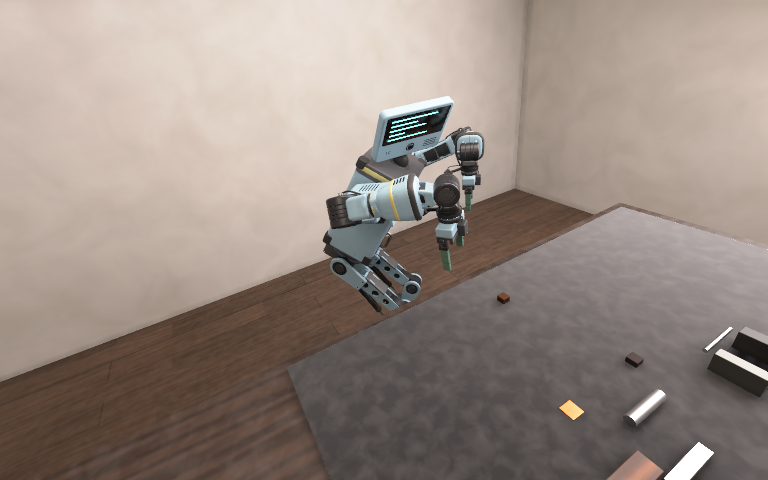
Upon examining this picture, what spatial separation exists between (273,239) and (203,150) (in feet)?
2.730

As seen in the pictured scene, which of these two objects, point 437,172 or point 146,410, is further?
point 437,172

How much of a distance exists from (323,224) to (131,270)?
1.402 m

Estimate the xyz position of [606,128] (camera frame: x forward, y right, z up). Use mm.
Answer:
(2924, 1873, 939)

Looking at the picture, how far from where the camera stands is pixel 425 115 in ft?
4.173

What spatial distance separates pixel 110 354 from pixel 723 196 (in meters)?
4.353

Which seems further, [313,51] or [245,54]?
[313,51]

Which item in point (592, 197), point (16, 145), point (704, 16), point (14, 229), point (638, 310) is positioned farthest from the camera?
point (592, 197)

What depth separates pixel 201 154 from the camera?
2.342 metres

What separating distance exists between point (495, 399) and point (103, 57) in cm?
254.9

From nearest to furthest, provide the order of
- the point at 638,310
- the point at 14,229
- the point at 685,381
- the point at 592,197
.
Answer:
the point at 685,381, the point at 638,310, the point at 14,229, the point at 592,197

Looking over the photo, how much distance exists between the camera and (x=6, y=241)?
79.63 inches

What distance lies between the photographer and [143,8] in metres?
1.934

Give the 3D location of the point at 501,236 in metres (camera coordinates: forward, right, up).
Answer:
(3.128, 1.058, 0.032)

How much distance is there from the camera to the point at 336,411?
35.35 inches

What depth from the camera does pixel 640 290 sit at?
1.155 m

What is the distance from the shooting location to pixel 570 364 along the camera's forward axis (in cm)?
93.8

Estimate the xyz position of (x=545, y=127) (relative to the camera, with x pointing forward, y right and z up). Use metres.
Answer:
(3.422, 1.591, 1.108)

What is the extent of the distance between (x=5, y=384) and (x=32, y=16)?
2224mm

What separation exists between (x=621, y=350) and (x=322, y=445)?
83.3cm

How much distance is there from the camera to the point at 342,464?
2.563ft

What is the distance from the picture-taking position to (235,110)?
2.342m

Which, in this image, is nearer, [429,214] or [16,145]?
[16,145]
